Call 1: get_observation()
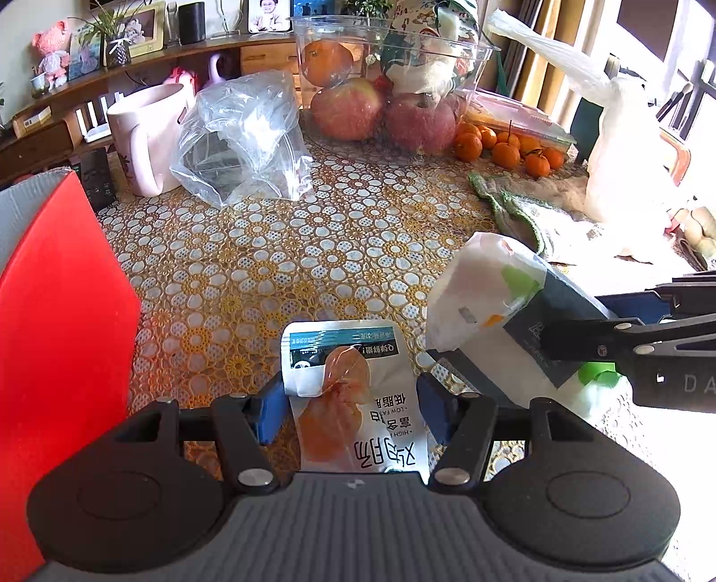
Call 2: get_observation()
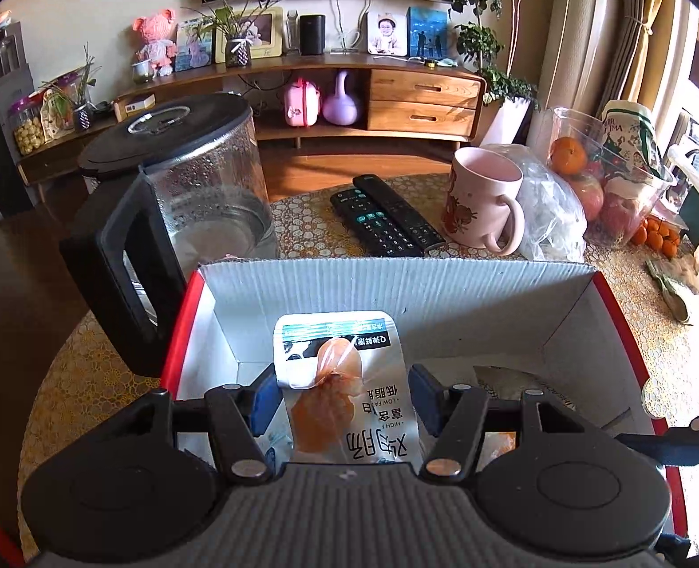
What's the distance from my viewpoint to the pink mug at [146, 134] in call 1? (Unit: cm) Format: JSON {"answer_cm": 21}
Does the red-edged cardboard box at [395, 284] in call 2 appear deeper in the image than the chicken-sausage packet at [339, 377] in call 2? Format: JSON {"answer": true}
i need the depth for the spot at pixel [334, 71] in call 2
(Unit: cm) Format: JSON {"answer_cm": 127}
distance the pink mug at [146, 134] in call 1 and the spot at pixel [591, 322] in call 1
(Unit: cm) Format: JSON {"answer_cm": 31}
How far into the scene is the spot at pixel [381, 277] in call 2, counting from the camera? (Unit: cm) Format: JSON {"answer_cm": 20}
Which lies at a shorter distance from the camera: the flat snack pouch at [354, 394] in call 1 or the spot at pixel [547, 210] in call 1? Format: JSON {"answer": "flat snack pouch at [354, 394] in call 1"}
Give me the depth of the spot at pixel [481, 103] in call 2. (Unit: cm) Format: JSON {"answer_cm": 127}
